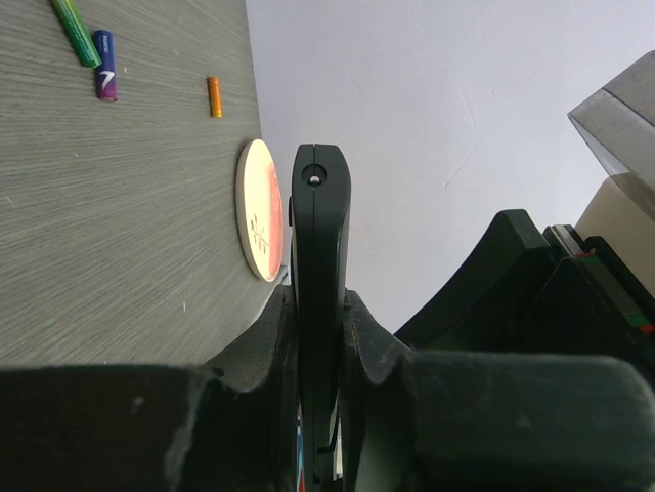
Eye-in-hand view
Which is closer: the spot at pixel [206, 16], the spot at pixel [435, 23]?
spot at pixel [206, 16]
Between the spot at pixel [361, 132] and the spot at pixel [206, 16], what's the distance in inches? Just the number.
12.3
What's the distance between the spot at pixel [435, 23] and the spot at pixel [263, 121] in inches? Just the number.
12.5
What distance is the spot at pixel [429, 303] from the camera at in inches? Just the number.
6.6
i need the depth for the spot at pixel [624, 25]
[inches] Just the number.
23.8
